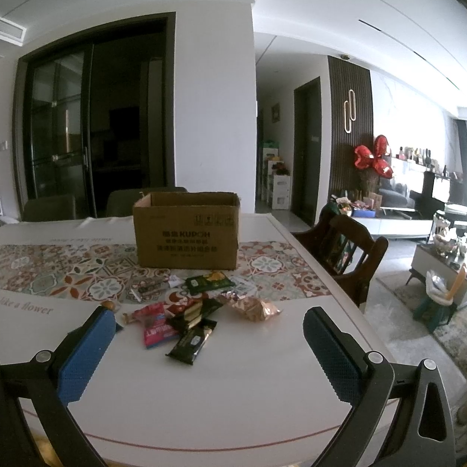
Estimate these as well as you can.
Can I get the width of the cardboard box at [182, 230]? Answer in centimeters.
=> About 22.4cm
How much distance separates the camera from the cardboard box at [182, 230]? Answer in centimeters.
=> About 48.2cm
What depth would a depth sensor at the camera report for the dark bar packet at [188, 346]? Answer in centimeters.
=> About 29.7cm
